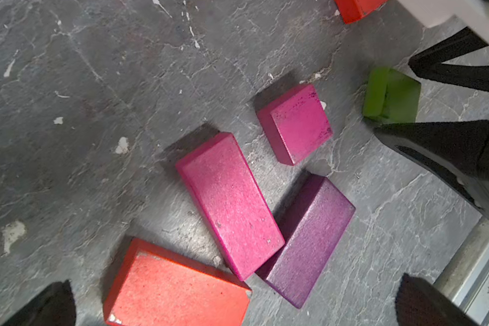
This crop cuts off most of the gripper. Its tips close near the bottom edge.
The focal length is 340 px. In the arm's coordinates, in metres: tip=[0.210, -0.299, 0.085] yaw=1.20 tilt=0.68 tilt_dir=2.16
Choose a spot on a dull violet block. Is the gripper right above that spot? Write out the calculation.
Dull violet block: pixel (319, 215)
Spot straight below the gripper: (171, 236)
Error right in the image ≈ 0.076 m
Error up in the image ≈ 0.005 m
Image right, in the arm's axes = (cos(yaw), sin(yaw)) = (cos(1.20), sin(1.20)) = (0.362, 0.932)
Image up, in the arm's axes = (-sin(yaw), cos(yaw)) = (-0.932, 0.362)
Move = error right · image right + error up · image up = 0.076 · (0.362, 0.932) + 0.005 · (-0.932, 0.362) = (0.023, 0.073) m
New position = tip + move = (0.210, -0.299) + (0.023, 0.073) = (0.233, -0.226) m
Length of the move = √(0.023² + 0.073²) = 0.077 m
Lined up (within 0.02 m)? 0.077 ≥ 0.02, so no
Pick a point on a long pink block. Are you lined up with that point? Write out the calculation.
Long pink block: pixel (215, 172)
Spot straight below the gripper: (171, 236)
Error right in the image ≈ 0.016 m
Error up in the image ≈ 0.029 m
Image right, in the arm's axes = (cos(yaw), sin(yaw)) = (cos(1.20), sin(1.20)) = (0.362, 0.932)
Image up, in the arm's axes = (-sin(yaw), cos(yaw)) = (-0.932, 0.362)
Move = error right · image right + error up · image up = 0.016 · (0.362, 0.932) + 0.029 · (-0.932, 0.362) = (-0.021, 0.025) m
New position = tip + move = (0.210, -0.299) + (-0.021, 0.025) = (0.189, -0.274) m
Length of the move = √((-0.021)² + 0.025²) = 0.033 m
Lined up (within 0.02 m)? 0.033 ≥ 0.02, so no
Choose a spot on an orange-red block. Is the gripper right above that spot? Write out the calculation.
Orange-red block: pixel (178, 300)
Spot straight below the gripper: (171, 236)
Error right in the image ≈ -0.001 m
Error up in the image ≈ -0.023 m
Image right, in the arm's axes = (cos(yaw), sin(yaw)) = (cos(1.20), sin(1.20)) = (0.362, 0.932)
Image up, in the arm's axes = (-sin(yaw), cos(yaw)) = (-0.932, 0.362)
Move = error right · image right + error up · image up = -0.001 · (0.362, 0.932) + (-0.023) · (-0.932, 0.362) = (0.021, -0.009) m
New position = tip + move = (0.210, -0.299) + (0.021, -0.009) = (0.231, -0.308) m
Length of the move = √(0.021² + (-0.009)²) = 0.023 m
Lined up (within 0.02 m)? 0.023 ≥ 0.02, so no
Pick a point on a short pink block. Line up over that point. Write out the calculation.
Short pink block: pixel (293, 118)
Spot straight below the gripper: (171, 236)
Error right in the image ≈ 0.058 m
Error up in the image ≈ 0.053 m
Image right, in the arm's axes = (cos(yaw), sin(yaw)) = (cos(1.20), sin(1.20)) = (0.362, 0.932)
Image up, in the arm's axes = (-sin(yaw), cos(yaw)) = (-0.932, 0.362)
Move = error right · image right + error up · image up = 0.058 · (0.362, 0.932) + 0.053 · (-0.932, 0.362) = (-0.028, 0.073) m
New position = tip + move = (0.210, -0.299) + (-0.028, 0.073) = (0.182, -0.226) m
Length of the move = √((-0.028)² + 0.073²) = 0.078 m
Lined up before the move (within 0.02 m)? 0.078 ≥ 0.02, so no
